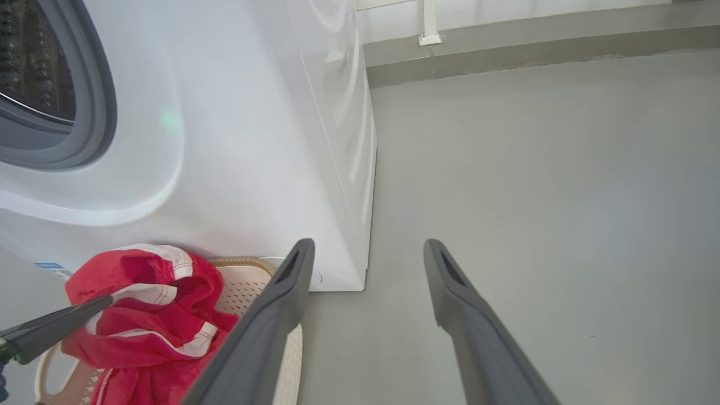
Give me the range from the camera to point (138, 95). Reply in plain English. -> It's about 225 mm away.
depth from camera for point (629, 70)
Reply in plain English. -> The depth is 703 mm.
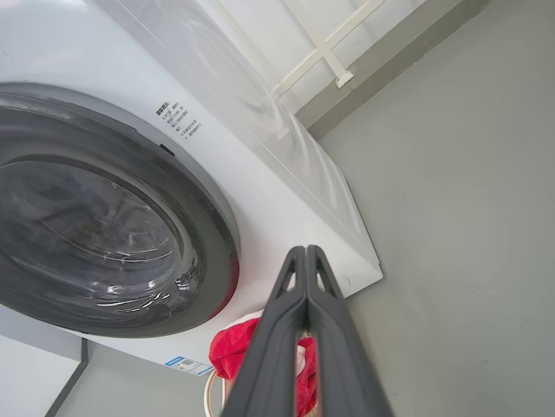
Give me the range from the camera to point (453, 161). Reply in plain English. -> It's about 592 mm away.
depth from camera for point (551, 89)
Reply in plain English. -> The depth is 510 mm.
